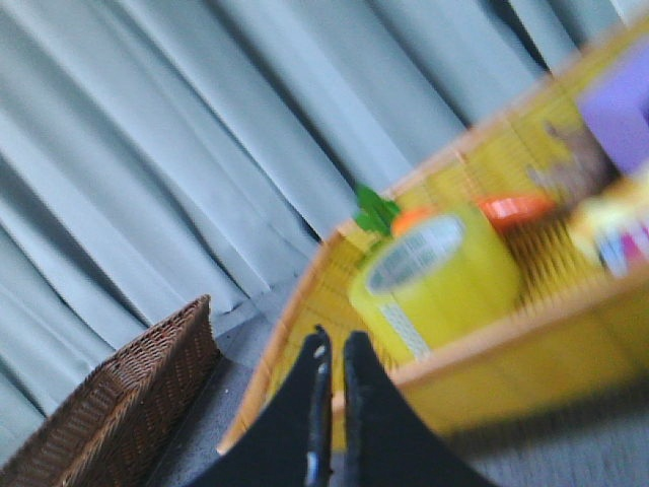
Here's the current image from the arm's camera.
The arm's lateral step to align the jaws with the tape at x=436, y=275 is 6.9 cm right.
From where the picture was taken, the tape at x=436, y=275 is about 31.0 cm away.
